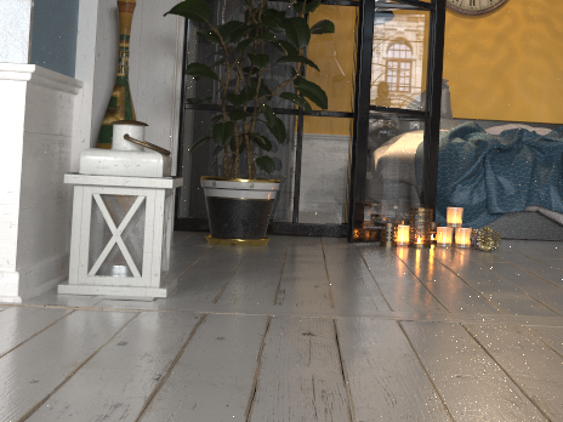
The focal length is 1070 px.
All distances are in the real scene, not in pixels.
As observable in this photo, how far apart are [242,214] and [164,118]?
0.87 m

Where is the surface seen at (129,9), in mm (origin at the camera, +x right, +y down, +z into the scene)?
(-717, -959, 5144)

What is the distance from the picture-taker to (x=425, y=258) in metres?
4.53

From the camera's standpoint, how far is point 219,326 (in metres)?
2.52

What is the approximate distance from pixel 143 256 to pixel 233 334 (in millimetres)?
635

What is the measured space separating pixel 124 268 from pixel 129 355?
913mm

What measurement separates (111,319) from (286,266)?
1.45 m

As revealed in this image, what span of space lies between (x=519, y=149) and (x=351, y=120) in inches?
47.7

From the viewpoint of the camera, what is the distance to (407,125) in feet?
17.5

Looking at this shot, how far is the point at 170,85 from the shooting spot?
539 centimetres

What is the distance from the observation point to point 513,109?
8.14 meters

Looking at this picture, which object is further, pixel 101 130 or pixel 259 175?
pixel 259 175

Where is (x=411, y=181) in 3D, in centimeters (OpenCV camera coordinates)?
(66, -15, 539)

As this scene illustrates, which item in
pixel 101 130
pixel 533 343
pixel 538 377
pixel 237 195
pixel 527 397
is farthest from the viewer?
pixel 101 130

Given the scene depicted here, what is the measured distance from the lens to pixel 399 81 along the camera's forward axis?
5.27 m

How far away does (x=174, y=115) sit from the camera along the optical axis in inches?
216

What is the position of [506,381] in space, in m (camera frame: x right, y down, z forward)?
(0.42, 0.32, 1.98)

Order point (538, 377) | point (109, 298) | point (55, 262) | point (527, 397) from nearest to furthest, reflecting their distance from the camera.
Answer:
point (527, 397)
point (538, 377)
point (109, 298)
point (55, 262)

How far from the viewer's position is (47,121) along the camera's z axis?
3.02 m

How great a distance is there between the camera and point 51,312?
2.66 metres

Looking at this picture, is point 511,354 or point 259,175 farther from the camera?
point 259,175

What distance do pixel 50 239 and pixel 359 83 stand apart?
2.27 meters
